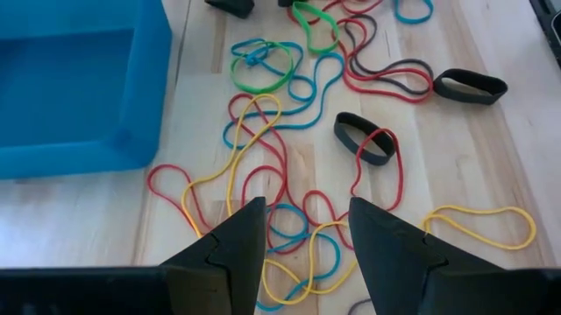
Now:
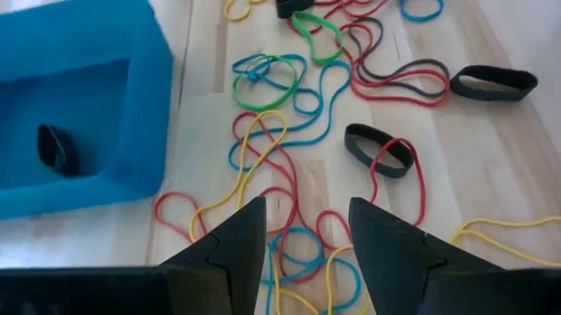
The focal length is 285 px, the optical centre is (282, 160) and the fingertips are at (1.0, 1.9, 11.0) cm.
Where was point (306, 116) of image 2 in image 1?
[299, 102]
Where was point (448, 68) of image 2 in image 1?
[432, 69]
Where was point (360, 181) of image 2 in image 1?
[346, 165]
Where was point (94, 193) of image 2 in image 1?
[88, 160]
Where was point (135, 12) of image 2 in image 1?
out of view
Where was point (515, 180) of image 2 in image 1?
[482, 174]
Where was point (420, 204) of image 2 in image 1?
[397, 190]
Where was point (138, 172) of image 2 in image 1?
[133, 144]
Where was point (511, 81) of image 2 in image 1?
[485, 86]
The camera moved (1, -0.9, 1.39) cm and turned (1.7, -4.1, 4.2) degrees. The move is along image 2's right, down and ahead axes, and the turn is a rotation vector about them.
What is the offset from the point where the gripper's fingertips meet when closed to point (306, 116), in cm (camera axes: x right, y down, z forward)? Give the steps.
In image 1: (299, 102)
Lens distortion: small
Corrected for the turn = (299, 102) rotated by (-1.7, 4.1, -4.2) degrees = (315, 109)
Disparity in x = 315 - 306 = 9 px, too small to triangulate
Depth ≈ 24.6 cm
Right of the camera = (x - centre x) · depth / focal length = (306 - 282) · 24.6 / 285 = 2.1 cm
Down from the camera = (y - centre y) · depth / focal length = (116 - 160) · 24.6 / 285 = -3.8 cm
From the fingertips = (right, down, depth) - fingertips = (2.1, -3.8, 24.6) - (1.0, 1.9, 11.0) = (1.1, -5.7, 13.6) cm
Would the fingertips close on that exact spot? no
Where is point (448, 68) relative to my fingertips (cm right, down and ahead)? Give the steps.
In image 1: (432, 69)
Lens distortion: small
Corrected for the turn = (432, 69) rotated by (-1.7, 4.1, -4.2) degrees = (450, 63)
Disparity in y = 63 - 68 = -5 px, too small to triangulate
Depth ≈ 24.4 cm
Right of the camera = (x - centre x) · depth / focal length = (448 - 282) · 24.4 / 285 = 14.2 cm
Down from the camera = (y - centre y) · depth / focal length = (68 - 160) · 24.4 / 285 = -7.9 cm
From the fingertips = (right, down, depth) - fingertips = (14.2, -7.9, 24.4) - (1.0, 1.9, 11.0) = (13.2, -9.8, 13.4) cm
Would the fingertips close on that exact spot? no
